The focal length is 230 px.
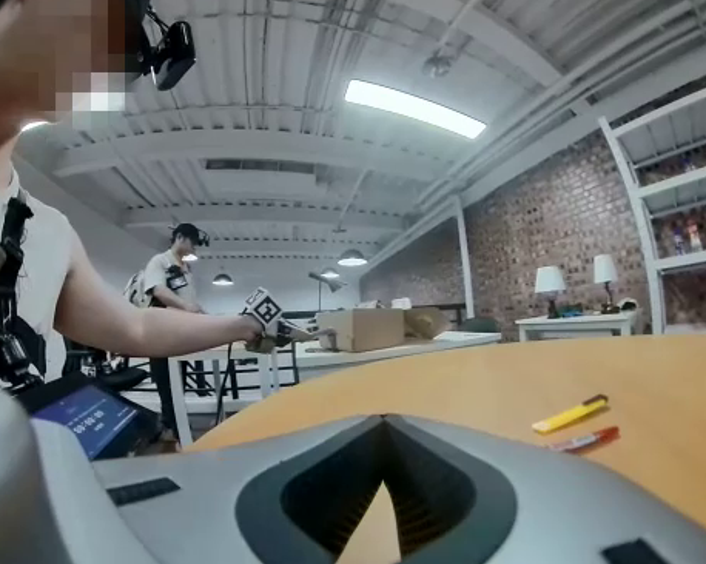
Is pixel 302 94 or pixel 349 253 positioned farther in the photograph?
pixel 349 253

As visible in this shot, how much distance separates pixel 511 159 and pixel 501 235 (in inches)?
36.23

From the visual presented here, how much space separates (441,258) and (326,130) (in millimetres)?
2473

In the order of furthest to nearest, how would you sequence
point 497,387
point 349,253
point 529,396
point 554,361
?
1. point 349,253
2. point 554,361
3. point 497,387
4. point 529,396

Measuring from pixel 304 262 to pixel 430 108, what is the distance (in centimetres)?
410.2

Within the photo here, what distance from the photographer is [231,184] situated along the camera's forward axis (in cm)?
273.3

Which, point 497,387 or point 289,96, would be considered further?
point 289,96

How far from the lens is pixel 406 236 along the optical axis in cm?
429.8

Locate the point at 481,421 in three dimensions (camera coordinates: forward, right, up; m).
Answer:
(0.204, 0.137, -0.153)

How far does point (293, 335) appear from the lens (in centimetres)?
62.1

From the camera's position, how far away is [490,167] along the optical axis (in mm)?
2475

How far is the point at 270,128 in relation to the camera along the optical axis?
228.7 centimetres

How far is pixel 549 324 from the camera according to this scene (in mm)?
1183

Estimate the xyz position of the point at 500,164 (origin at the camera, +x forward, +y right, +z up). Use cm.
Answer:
(235.1, 175.6, 149.3)

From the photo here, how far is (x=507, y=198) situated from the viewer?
2279 mm

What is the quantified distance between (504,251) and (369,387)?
8.819ft

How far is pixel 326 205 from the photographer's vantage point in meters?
4.12

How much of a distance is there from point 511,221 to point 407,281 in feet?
8.22

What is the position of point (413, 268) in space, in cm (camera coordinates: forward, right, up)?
(433.5, 115.7, 25.8)

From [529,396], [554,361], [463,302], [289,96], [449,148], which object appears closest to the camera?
[529,396]

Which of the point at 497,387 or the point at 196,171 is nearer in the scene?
the point at 497,387

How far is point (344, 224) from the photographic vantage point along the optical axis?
423.0 cm

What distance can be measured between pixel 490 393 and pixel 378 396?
173mm
